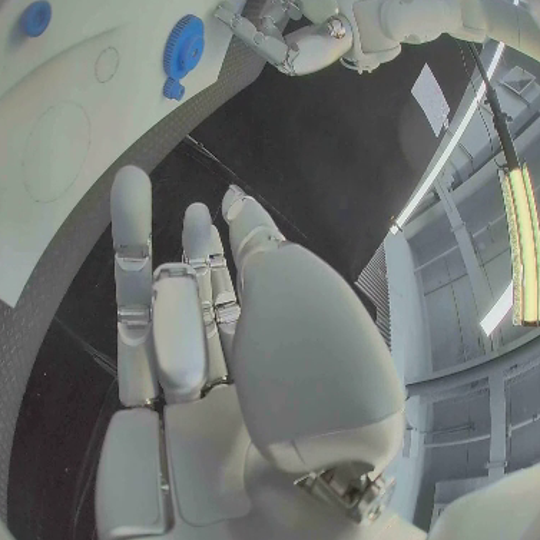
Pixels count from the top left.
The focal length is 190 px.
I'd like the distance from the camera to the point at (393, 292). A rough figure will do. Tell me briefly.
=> Around 1833 millimetres.
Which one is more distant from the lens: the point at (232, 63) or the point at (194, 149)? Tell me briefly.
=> My answer is the point at (194, 149).
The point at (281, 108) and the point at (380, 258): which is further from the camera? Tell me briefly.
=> The point at (380, 258) is the farther one.
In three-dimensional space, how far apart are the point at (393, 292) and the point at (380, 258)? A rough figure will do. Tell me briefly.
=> Estimated: 332 millimetres.
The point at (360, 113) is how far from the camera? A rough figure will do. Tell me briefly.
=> Maybe 759 millimetres.
